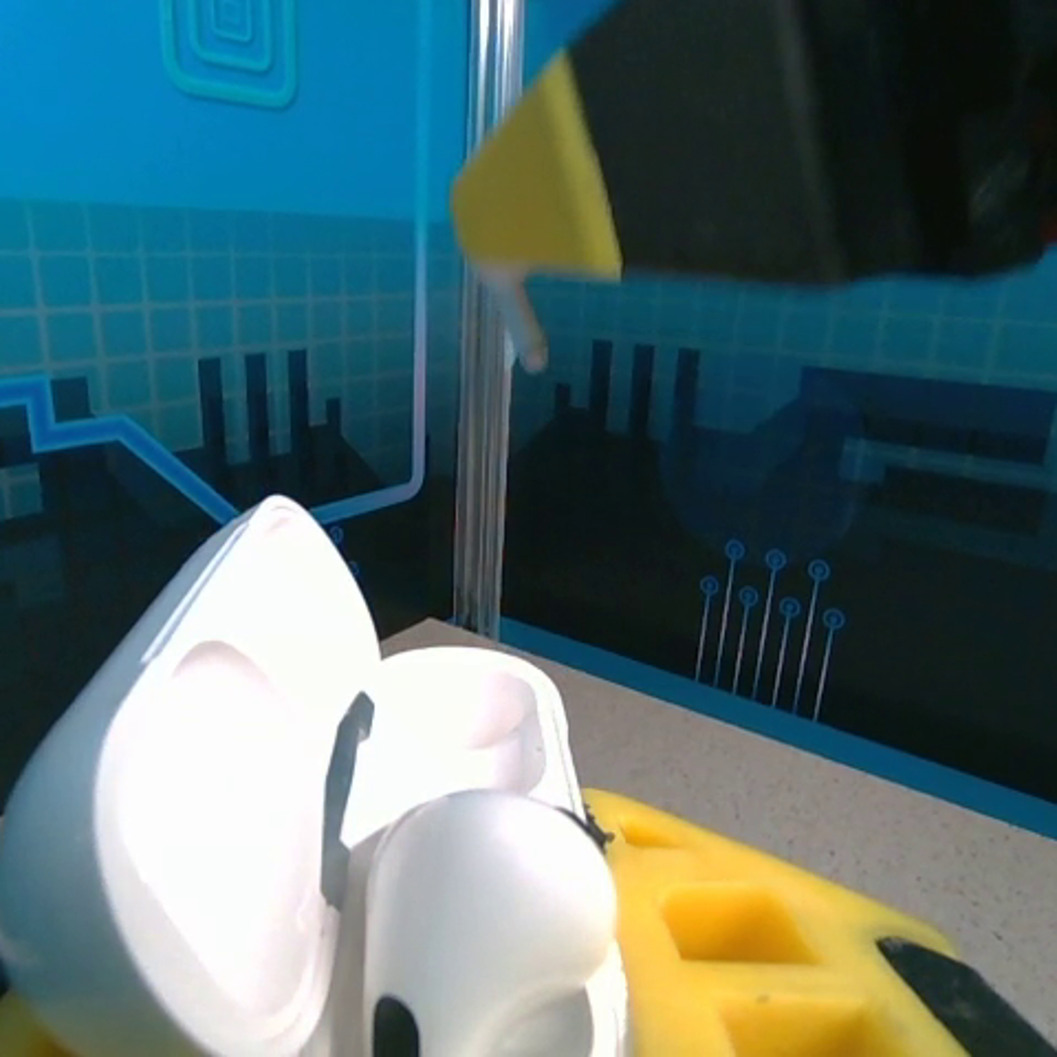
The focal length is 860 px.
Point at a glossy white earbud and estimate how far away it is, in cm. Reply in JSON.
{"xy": [492, 892], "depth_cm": 5.5}
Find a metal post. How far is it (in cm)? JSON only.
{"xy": [476, 364], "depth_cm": 86.4}
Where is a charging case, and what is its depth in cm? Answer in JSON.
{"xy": [172, 923], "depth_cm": 4.8}
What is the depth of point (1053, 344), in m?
0.577
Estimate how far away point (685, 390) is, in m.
0.757
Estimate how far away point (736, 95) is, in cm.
12.5
